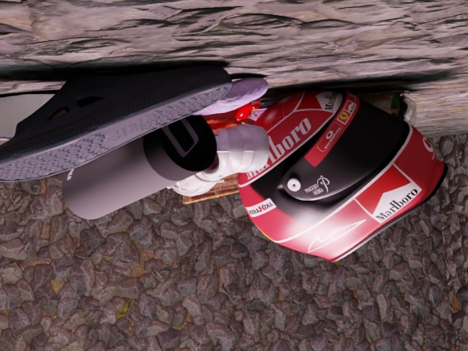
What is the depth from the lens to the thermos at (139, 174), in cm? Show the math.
Opposite edges: (65, 204), (215, 135)
Actual size parallel to the image plane: about 21.5 cm
Apparent size = sqrt((215 - 65)^2 + (204 - 135)^2) = 165 px
Focal length: about 730 px
Depth = focal length * actual size / apparent size = 730 * 21.5 / 165 = 95.1 cm
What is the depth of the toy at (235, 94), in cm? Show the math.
Opposite edges: (194, 114), (266, 80)
Actual size parallel to the image plane: about 9.5 cm
Apparent size = sqrt((266 - 194)^2 + (114 - 80)^2) = 80 px
Depth = focal length * actual size / apparent size = 730 * 9.5 / 80 = 86.7 cm
